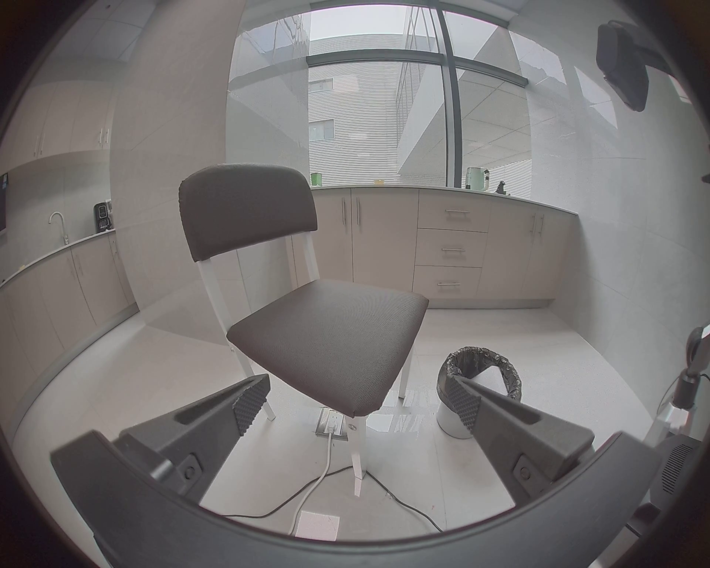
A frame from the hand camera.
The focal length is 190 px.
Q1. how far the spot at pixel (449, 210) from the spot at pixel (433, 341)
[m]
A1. About 0.73 metres.

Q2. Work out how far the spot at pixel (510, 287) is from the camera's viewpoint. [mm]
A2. About 1098 millimetres.

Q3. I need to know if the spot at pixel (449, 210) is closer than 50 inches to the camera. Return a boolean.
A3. True

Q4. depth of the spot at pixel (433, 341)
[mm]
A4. About 980 millimetres.

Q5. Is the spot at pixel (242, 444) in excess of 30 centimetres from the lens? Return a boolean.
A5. True

